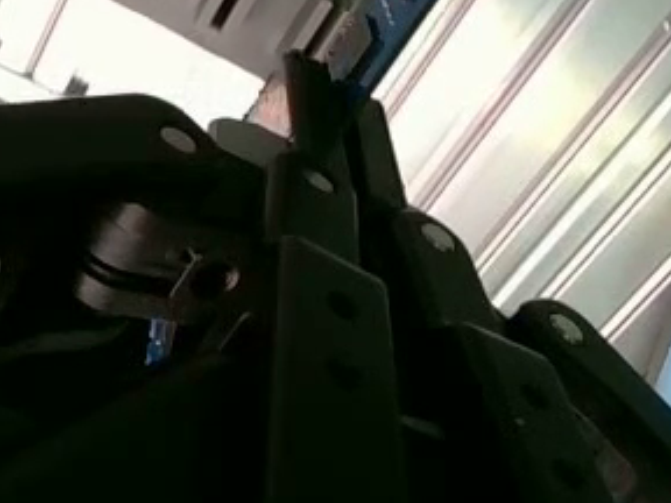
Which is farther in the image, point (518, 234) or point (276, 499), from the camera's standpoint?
point (518, 234)

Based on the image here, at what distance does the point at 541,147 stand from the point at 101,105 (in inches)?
12.71

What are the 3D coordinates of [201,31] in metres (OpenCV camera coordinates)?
(-0.054, -0.088, 0.362)

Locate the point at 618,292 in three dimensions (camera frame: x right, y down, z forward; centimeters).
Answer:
(13.4, 1.9, 45.4)

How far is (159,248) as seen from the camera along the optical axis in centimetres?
10.6

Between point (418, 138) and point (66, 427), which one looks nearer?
point (66, 427)

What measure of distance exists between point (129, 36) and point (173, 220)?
0.286 m

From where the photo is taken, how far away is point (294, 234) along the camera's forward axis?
4.21 inches

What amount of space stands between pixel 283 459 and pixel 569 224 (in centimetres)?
37.6

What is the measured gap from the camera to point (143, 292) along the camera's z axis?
0.354ft

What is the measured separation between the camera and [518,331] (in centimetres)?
12.6

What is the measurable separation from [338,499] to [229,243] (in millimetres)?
44

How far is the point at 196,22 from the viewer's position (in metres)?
0.359

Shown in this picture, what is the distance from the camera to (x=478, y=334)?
106mm

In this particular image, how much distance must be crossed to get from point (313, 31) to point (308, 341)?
27.0cm

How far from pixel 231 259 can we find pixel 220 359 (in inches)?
0.81

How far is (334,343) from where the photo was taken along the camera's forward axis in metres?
0.089

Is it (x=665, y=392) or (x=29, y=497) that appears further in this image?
(x=665, y=392)

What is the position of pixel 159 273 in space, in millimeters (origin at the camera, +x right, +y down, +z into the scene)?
(-21, 3, 109)

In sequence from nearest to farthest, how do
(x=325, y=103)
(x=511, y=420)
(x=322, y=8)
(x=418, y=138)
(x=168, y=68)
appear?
(x=511, y=420) < (x=325, y=103) < (x=322, y=8) < (x=168, y=68) < (x=418, y=138)

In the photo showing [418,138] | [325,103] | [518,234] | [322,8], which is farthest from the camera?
[518,234]

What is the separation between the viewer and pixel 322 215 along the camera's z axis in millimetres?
115

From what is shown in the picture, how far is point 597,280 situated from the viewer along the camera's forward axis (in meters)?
0.449
